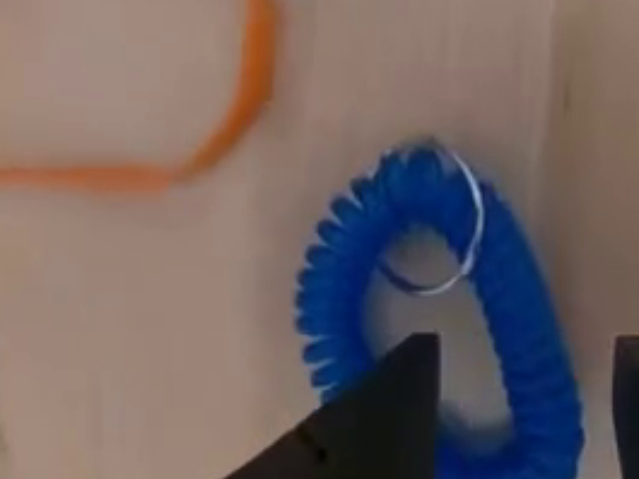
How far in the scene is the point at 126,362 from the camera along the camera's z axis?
0.484ft

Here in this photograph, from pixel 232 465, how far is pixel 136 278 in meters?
0.037

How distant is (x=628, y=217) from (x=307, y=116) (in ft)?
0.174

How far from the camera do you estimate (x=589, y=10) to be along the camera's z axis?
110mm

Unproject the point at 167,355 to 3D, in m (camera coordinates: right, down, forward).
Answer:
(-0.026, 0.020, 0.144)

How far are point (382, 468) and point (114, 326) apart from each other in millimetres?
88

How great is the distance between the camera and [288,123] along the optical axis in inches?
5.07

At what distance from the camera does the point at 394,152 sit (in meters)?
0.120

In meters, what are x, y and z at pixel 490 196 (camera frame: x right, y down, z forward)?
(0.026, -0.007, 0.116)

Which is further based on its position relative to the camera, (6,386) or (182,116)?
(6,386)

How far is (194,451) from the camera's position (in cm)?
14.7

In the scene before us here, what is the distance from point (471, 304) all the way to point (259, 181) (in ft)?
0.132

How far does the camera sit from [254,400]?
141mm

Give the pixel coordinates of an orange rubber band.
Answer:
(90, 25)

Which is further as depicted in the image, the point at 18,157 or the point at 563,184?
the point at 18,157

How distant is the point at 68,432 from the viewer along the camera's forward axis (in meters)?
0.154

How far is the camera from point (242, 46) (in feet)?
0.422
